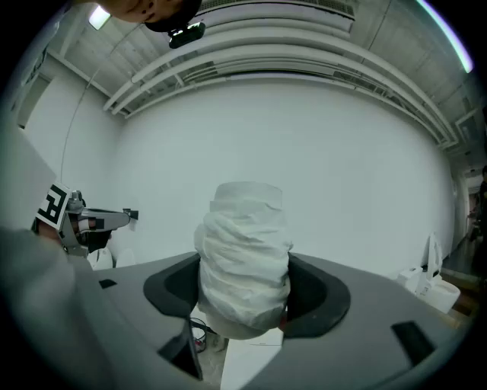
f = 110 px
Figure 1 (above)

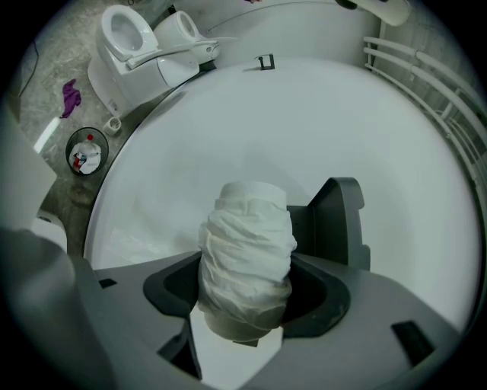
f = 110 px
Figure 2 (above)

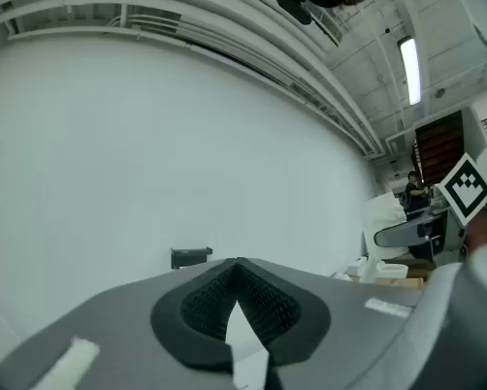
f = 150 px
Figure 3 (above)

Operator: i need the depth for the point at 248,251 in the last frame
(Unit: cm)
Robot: 80.4
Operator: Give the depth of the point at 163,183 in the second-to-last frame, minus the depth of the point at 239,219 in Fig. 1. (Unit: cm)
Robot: 17.9
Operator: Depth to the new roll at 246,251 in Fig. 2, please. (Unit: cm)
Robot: 6.5
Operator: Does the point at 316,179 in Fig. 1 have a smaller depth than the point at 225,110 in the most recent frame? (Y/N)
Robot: Y
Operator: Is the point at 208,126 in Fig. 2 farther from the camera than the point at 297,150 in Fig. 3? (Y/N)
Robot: N
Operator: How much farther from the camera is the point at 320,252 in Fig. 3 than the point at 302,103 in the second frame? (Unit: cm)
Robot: 91.6
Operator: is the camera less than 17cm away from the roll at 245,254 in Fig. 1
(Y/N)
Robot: Y
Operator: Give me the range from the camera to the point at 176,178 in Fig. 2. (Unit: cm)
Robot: 25.7
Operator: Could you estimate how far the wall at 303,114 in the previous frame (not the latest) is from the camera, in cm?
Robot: 25.4
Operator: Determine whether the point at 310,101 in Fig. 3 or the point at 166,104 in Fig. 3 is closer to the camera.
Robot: point at 166,104 in Fig. 3
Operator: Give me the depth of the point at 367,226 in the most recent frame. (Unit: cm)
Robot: 217.7
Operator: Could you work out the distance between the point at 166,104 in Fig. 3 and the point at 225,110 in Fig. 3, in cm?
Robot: 38.7
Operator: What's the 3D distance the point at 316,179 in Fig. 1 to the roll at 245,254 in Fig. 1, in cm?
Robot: 81.1
